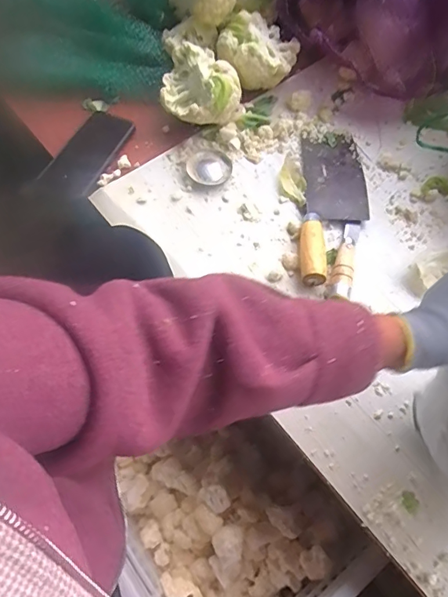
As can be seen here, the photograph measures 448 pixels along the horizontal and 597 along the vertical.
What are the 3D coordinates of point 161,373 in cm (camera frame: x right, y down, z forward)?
(-3.9, 4.7, 27.7)

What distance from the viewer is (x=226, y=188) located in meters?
0.623

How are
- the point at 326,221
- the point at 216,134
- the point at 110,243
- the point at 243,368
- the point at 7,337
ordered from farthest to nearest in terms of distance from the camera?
1. the point at 216,134
2. the point at 326,221
3. the point at 110,243
4. the point at 243,368
5. the point at 7,337

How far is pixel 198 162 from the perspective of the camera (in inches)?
24.96

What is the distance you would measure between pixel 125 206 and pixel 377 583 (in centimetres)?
71.6

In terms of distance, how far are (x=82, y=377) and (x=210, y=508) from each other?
44.3cm

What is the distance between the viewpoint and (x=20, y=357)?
208mm

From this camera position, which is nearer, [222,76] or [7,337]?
[7,337]

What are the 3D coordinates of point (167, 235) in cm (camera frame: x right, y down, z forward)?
(-7.5, -8.5, 58.9)

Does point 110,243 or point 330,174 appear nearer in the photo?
point 110,243

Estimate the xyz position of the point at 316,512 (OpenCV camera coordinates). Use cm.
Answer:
(12.5, 28.8, 59.6)

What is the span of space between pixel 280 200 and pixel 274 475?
0.396 meters

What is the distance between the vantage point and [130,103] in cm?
69.2

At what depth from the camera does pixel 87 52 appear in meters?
0.715

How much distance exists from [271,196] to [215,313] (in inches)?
14.72

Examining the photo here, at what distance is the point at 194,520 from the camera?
0.610 m

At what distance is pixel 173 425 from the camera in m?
0.285

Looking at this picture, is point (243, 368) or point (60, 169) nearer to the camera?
point (243, 368)

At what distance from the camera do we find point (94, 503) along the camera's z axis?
375 millimetres

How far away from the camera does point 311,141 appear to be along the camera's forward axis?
651mm

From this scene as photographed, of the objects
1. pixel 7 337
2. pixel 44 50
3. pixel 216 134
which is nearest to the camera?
pixel 7 337

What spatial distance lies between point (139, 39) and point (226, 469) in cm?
66.3

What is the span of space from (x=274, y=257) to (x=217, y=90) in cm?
23.8
